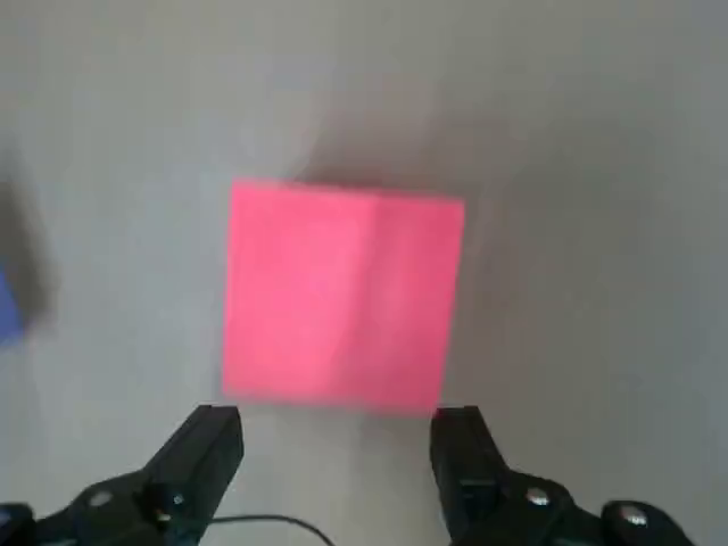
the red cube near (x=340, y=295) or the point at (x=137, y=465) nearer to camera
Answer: the red cube near (x=340, y=295)
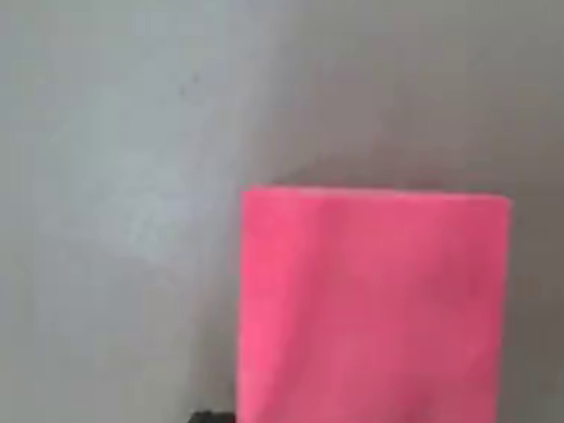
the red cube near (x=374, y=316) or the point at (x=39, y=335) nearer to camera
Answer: the red cube near (x=374, y=316)
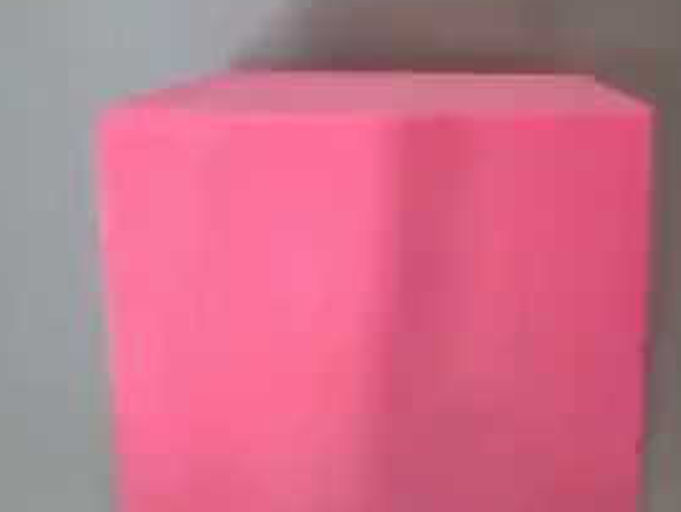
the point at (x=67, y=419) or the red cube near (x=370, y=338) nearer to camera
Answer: the red cube near (x=370, y=338)
